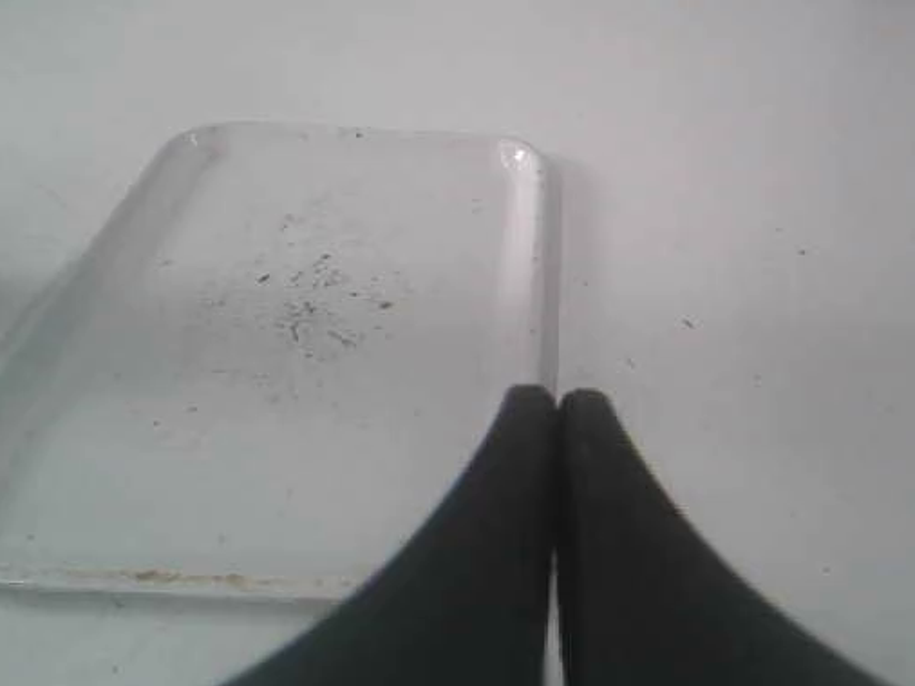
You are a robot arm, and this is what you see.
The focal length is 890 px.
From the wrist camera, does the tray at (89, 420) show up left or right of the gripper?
Left, I think.

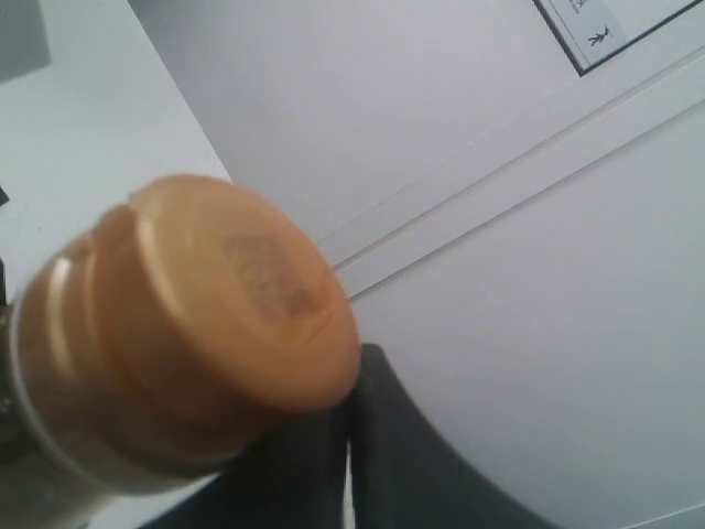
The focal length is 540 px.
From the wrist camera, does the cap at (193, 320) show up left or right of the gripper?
Left, I think.

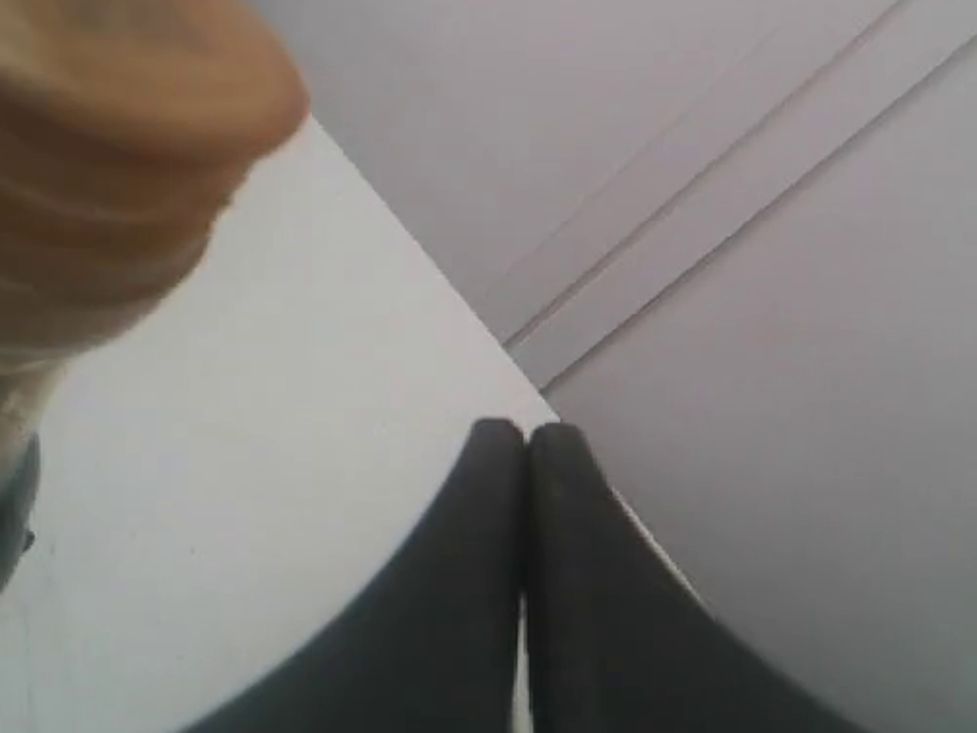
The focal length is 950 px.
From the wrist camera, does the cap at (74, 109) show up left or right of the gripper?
Left, I think.

